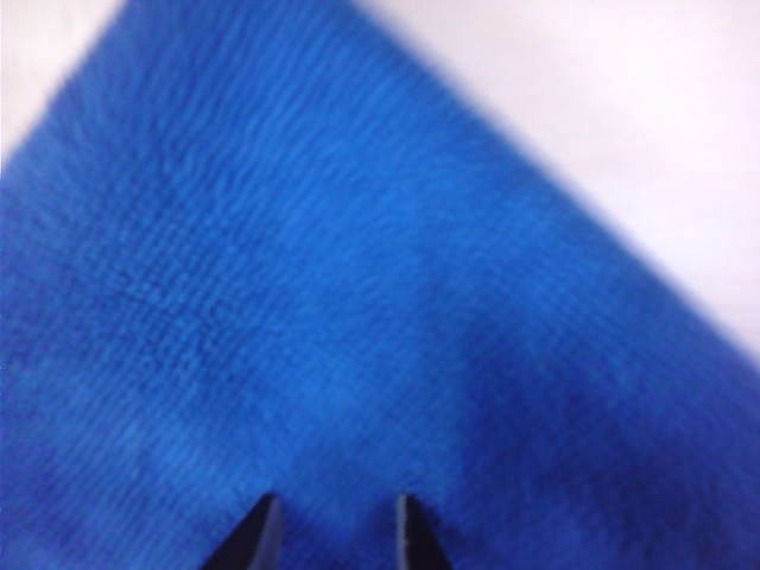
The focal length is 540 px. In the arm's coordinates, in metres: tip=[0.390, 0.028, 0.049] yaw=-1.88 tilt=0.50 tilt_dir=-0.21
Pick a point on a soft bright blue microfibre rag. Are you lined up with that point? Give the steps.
Soft bright blue microfibre rag: at (289, 279)
Where the gripper would land: (350, 466)
Error right in the image ≈ -0.013 m
Error up in the image ≈ 0.039 m
Image right, in the arm's axes = (cos(yaw), sin(yaw)) = (cos(-1.88), sin(-1.88)) = (-0.304, -0.953)
Image up, in the arm's axes = (-sin(yaw), cos(yaw)) = (0.953, -0.304)
Move = error right × image right + error up × image up = -0.013 × (-0.304, -0.953) + 0.039 × (0.953, -0.304) = (0.041, 0.001) m
Goal = tip + move = (0.390, 0.028) + (0.041, 0.001) = (0.431, 0.029) m
Distance to move = √(0.041² + 0.001²) = 0.041 m
Lined up (within 0.02 m)? 0.041 ≥ 0.02, so no
